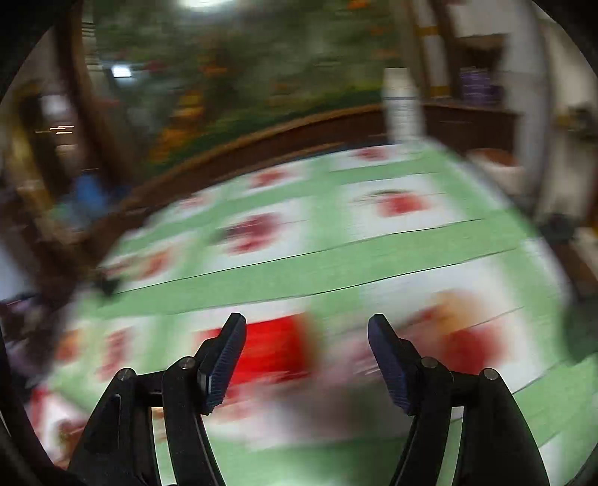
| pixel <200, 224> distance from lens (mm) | 392 |
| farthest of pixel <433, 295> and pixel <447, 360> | pixel <433, 295> |
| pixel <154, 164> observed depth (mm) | 1084 |
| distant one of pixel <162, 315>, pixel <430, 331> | pixel <162, 315> |
